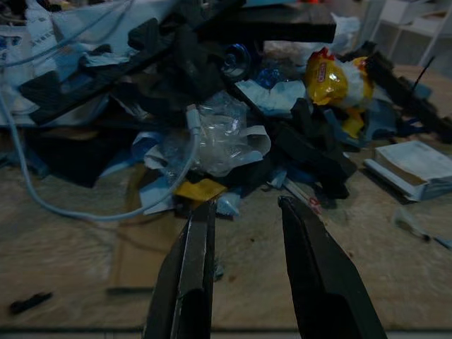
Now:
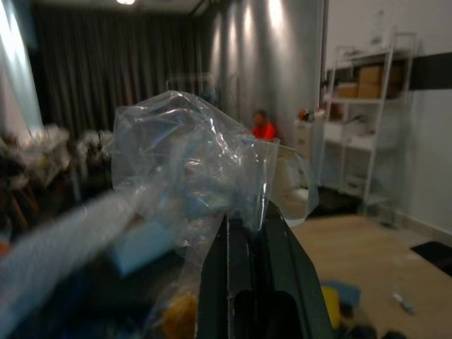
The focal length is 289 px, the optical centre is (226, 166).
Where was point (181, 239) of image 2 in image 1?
on the gripper
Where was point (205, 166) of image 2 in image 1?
moved
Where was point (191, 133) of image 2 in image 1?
moved
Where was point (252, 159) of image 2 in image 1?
moved
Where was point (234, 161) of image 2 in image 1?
moved
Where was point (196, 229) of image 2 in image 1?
moved
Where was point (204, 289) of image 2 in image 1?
on the gripper
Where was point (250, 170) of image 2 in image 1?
moved
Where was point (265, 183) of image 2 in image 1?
moved
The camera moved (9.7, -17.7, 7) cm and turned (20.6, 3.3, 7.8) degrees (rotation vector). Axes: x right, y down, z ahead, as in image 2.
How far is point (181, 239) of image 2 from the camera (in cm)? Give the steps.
Same point in image 1: it moves with the camera, so can't triangulate
Depth ≈ 11.2 cm
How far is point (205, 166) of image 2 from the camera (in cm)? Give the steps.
Same point in image 1: it moved, so can't triangulate
Depth ≈ 10.9 cm
